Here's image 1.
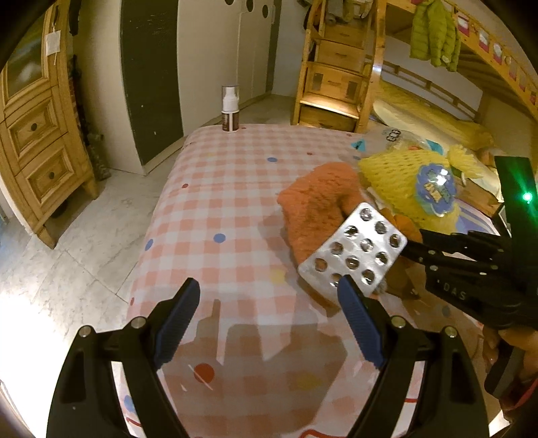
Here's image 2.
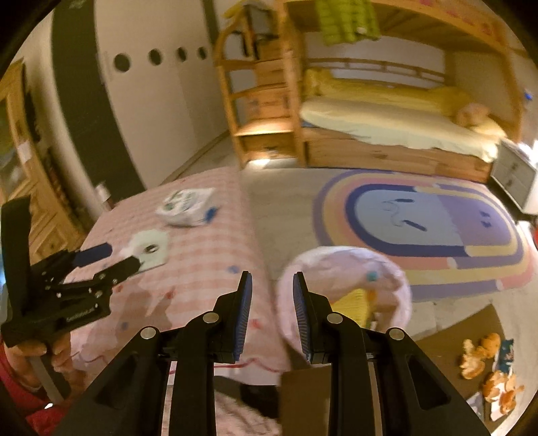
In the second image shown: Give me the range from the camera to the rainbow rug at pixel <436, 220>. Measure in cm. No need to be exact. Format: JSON {"answer_cm": 80}
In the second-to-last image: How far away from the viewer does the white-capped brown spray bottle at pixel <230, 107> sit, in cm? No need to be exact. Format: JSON {"answer_cm": 33}
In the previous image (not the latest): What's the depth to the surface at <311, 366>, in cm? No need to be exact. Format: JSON {"answer_cm": 12}
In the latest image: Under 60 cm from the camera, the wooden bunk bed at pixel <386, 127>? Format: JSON {"answer": false}
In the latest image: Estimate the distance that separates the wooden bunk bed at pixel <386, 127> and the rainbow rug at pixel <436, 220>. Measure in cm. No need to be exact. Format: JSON {"answer_cm": 62}
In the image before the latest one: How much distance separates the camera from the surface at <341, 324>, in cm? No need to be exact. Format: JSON {"answer_cm": 14}
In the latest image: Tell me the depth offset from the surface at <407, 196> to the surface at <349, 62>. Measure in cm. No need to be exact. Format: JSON {"answer_cm": 75}
